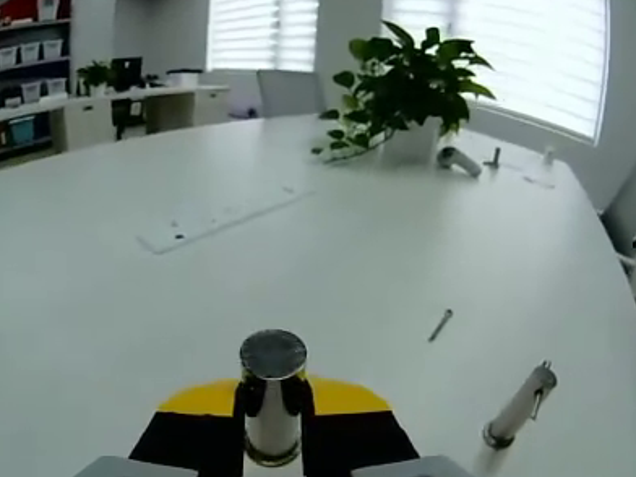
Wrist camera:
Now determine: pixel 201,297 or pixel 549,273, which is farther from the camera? Pixel 549,273.
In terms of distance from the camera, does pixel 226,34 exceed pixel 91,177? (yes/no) Yes.
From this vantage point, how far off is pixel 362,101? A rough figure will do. 83 centimetres.
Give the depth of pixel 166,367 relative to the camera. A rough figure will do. 22 centimetres.
